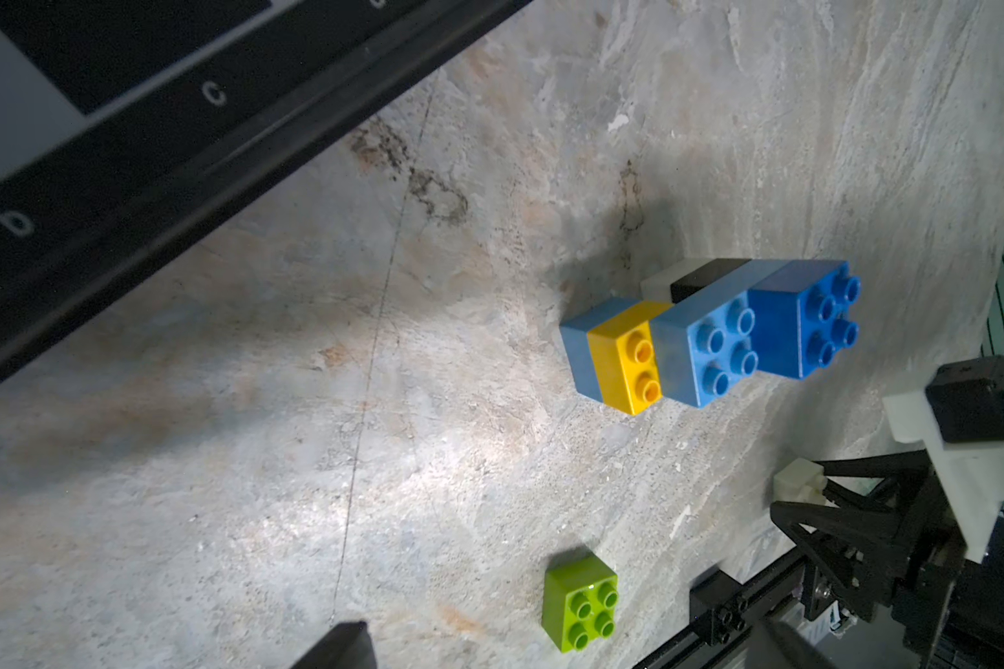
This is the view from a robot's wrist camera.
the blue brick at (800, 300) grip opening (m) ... 0.036
